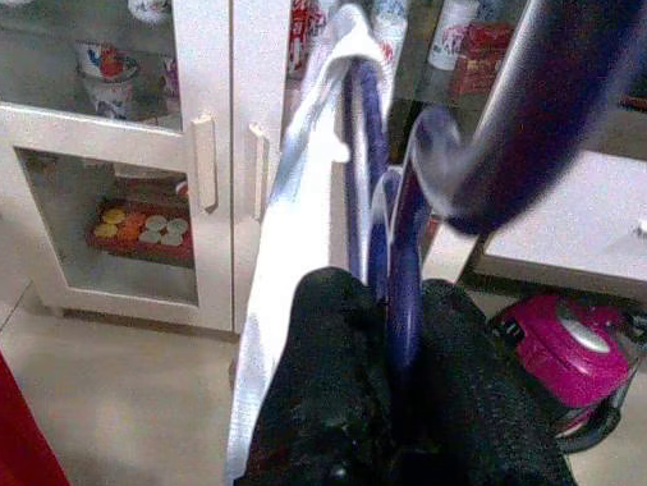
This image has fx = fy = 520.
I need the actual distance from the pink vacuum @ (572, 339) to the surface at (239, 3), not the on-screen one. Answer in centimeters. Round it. My estimate is 70 cm.
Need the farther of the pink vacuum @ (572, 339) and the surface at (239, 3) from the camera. The pink vacuum @ (572, 339) is more distant.
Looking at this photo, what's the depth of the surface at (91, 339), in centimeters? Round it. About 94 cm from the camera.
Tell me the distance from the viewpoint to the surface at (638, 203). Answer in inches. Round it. Its depth is about 24 in.
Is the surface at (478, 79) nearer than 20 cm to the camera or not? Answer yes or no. no
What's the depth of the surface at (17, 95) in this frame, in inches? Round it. Maybe 26 in.
